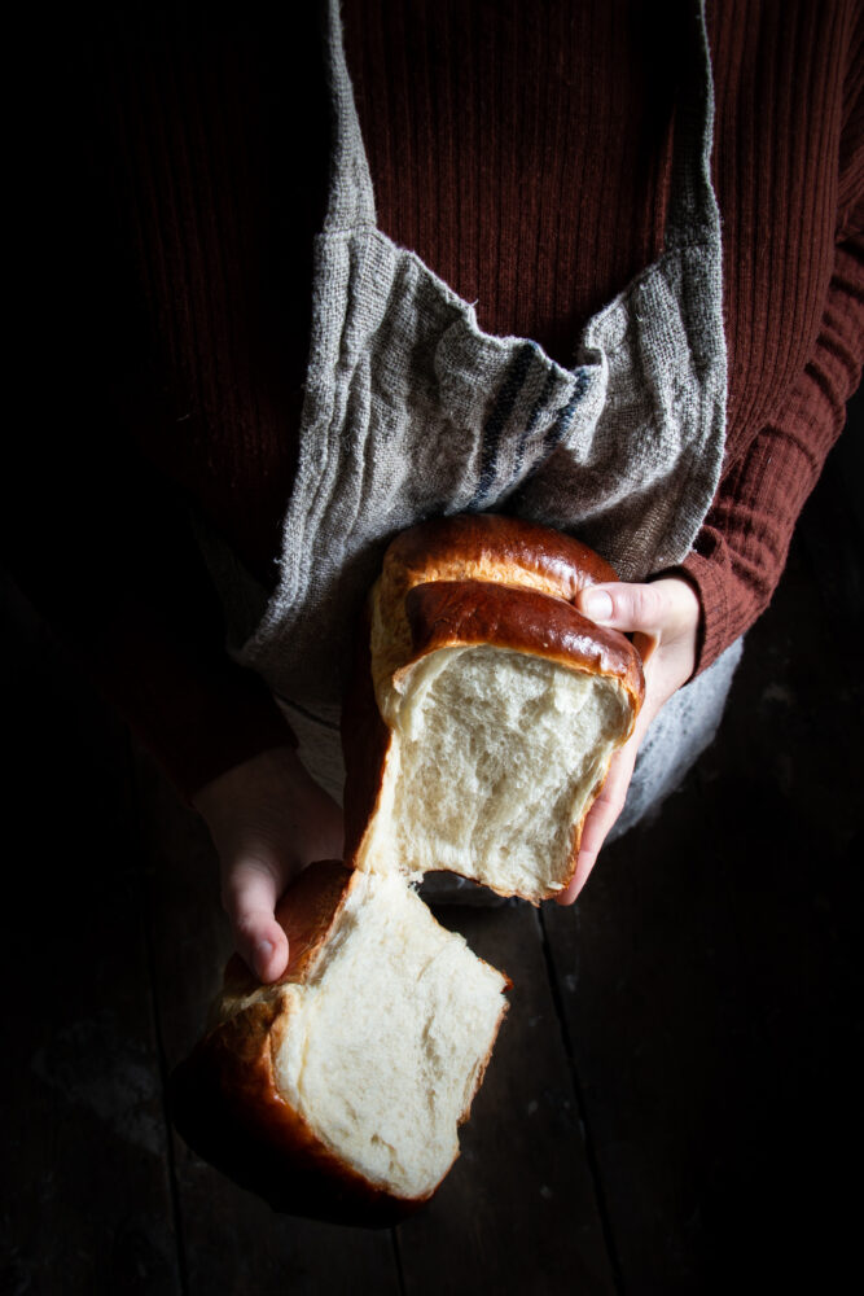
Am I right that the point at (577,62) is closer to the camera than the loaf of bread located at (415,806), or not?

yes

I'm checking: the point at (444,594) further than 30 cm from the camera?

yes

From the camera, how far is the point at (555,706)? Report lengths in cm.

53.3 cm

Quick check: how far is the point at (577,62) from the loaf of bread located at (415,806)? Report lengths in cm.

31.3 cm

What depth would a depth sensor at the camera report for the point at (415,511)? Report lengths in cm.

55.4 cm

